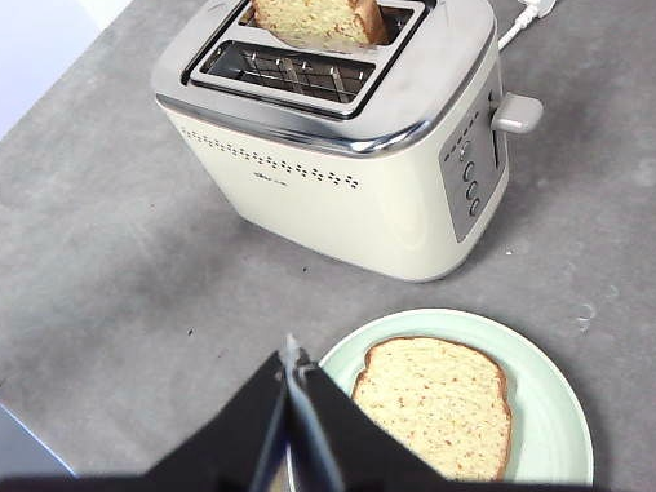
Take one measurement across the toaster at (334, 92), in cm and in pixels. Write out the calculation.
Physical size ≈ 28.8 cm
Endpoints: (188, 24), (508, 174)
Apparent size = √((508 - 188)² + (174 - 24)²) = 353 px
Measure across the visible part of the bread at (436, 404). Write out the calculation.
Physical size ≈ 11.1 cm
Endpoints: (358, 379), (510, 429)
Apparent size = √((510 - 358)² + (429 - 379)²) = 160 px
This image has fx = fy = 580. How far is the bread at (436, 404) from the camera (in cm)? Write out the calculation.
Distance from the camera = focal length · physical size / apparent size = 580 · 11.1 / 160 = 40.2 cm
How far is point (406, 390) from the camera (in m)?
0.422
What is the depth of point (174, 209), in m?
0.645
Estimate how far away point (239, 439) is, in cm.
8.9
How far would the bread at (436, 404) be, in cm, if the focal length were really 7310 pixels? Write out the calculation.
Distance from the camera = focal length · physical size / apparent size = 7310 · 11.1 / 160 = 507.1 cm
